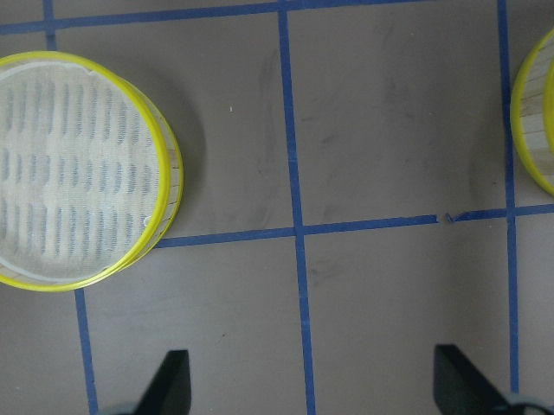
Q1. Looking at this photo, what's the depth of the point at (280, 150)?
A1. Roughly 42.9 cm.

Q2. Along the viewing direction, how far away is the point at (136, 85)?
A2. Roughly 41.7 cm.

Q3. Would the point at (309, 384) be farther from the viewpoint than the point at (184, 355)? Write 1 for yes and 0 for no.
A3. 1

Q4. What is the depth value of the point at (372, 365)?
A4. Roughly 45.3 cm.

